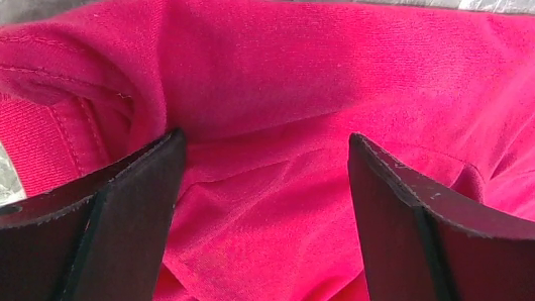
<question>can u tell if the red cloth at column 484, row 100 is left or right of gripper
Answer in a sentence.</question>
<answer>To grasp the red cloth at column 484, row 100, the jaws have to slide right.</answer>
<question>In gripper-forward terms, how far away is the red cloth at column 484, row 100 from the tips? Answer in a sentence.</question>
<answer>Along the gripper's pointing direction, the red cloth at column 484, row 100 lies ahead of the fingertips by 5.2 centimetres.</answer>
